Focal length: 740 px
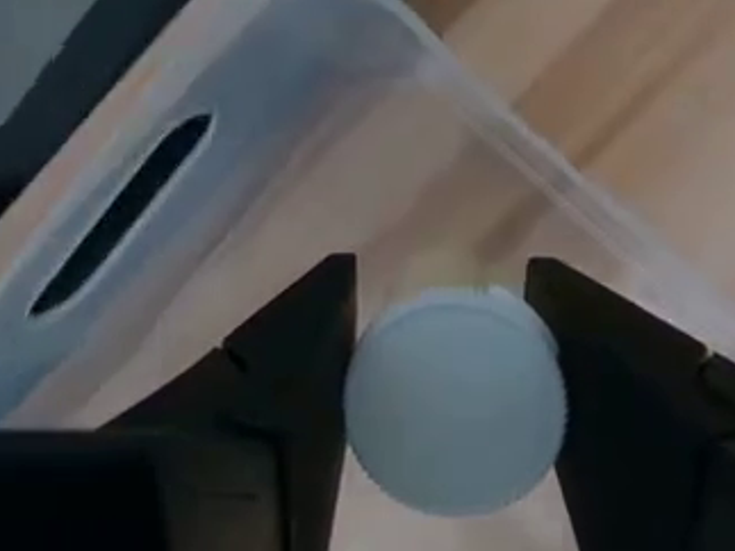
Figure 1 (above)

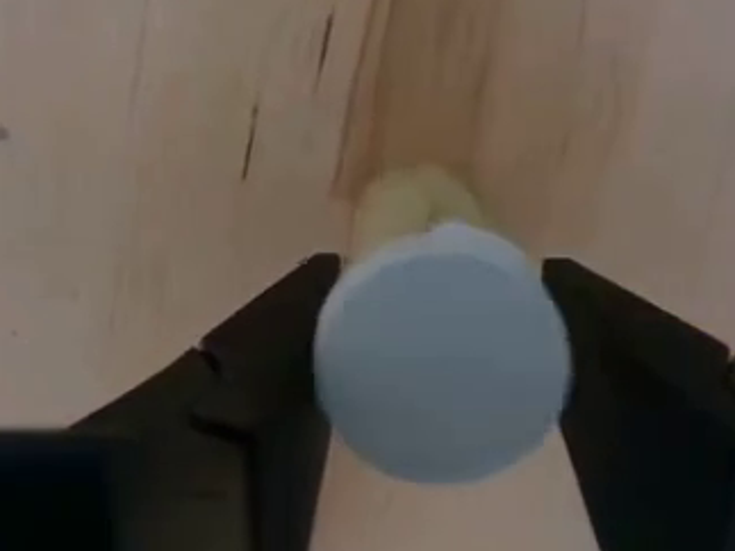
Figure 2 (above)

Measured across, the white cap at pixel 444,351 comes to 1.0 in.
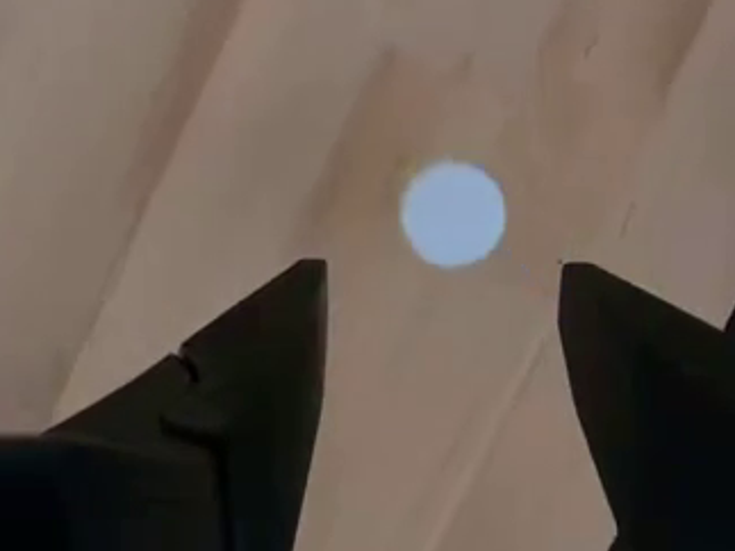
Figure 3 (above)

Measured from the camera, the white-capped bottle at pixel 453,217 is 7.2 in away.
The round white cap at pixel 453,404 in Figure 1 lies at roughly 3.0 in from the camera.
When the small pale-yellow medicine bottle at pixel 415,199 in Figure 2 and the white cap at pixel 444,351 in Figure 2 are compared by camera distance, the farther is the small pale-yellow medicine bottle.
